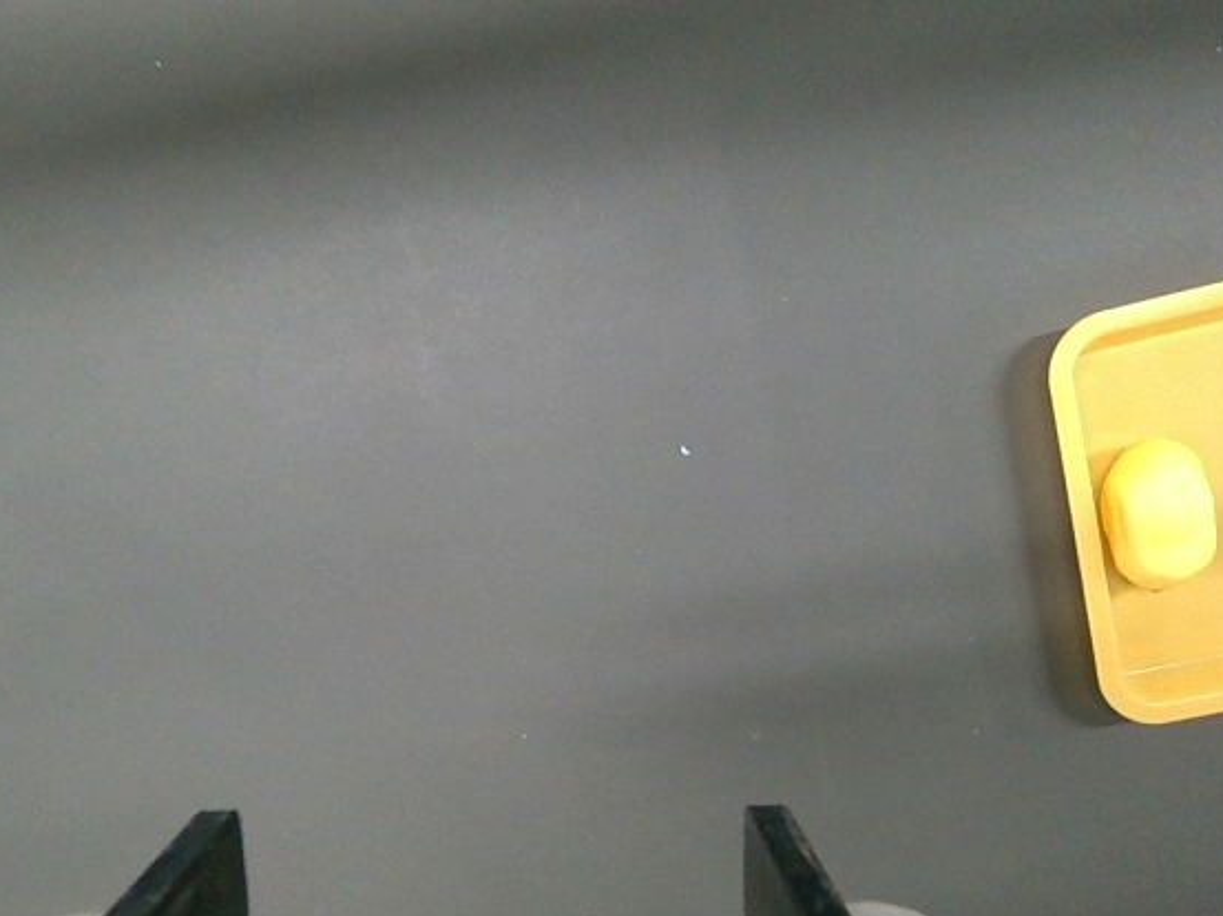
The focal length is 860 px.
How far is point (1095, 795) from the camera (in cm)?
57.7
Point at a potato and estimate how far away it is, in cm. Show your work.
Position in the image: (1157, 509)
Endpoints: (1135, 444), (1181, 583)
Apparent size = √((1181 - 1135)² + (583 - 444)²) = 146 px
Actual size ≈ 8.7 cm
Distance = focal length · actual size / apparent size = 860 · 8.7 / 146 = 51.2 cm
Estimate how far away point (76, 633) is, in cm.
61.4
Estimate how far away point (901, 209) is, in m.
0.535
